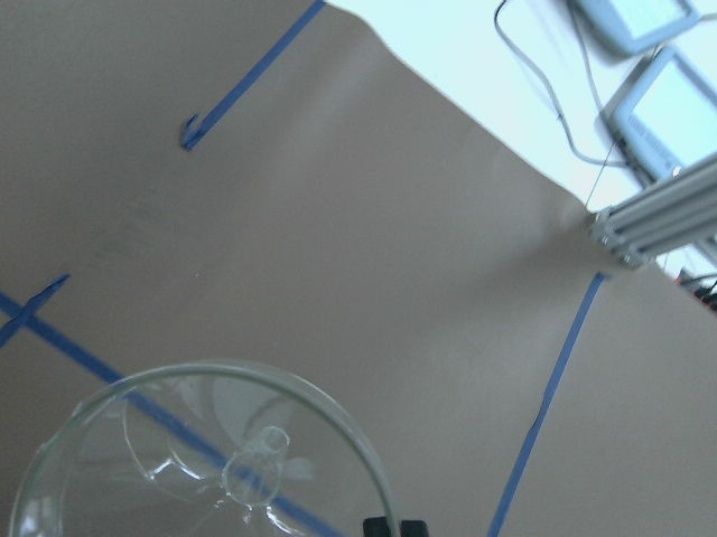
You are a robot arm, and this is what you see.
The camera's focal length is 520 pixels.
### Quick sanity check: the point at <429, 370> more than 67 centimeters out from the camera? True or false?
False

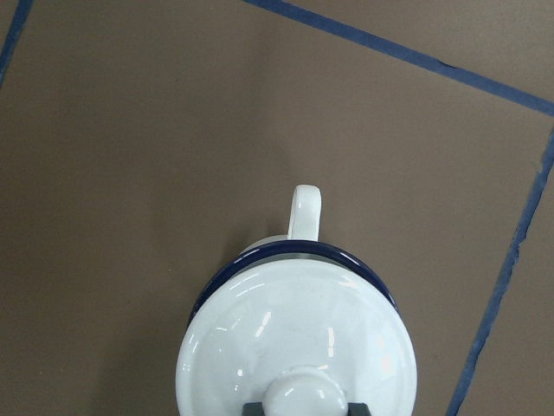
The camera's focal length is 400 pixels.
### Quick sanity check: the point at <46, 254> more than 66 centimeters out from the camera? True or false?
False

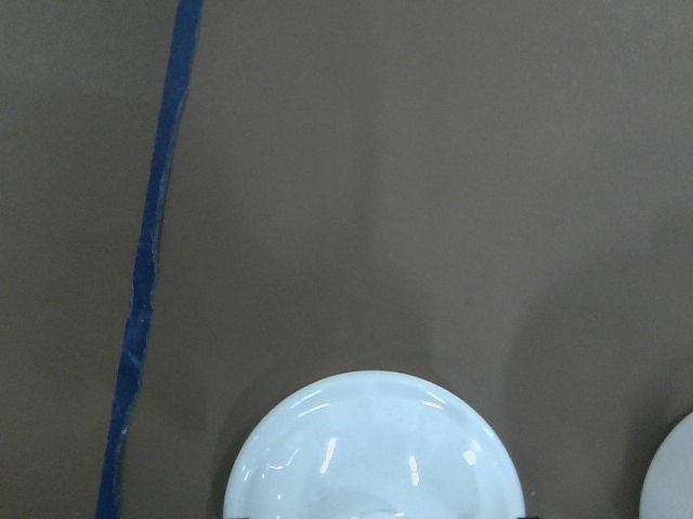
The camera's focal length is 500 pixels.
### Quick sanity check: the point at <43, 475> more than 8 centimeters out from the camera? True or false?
True

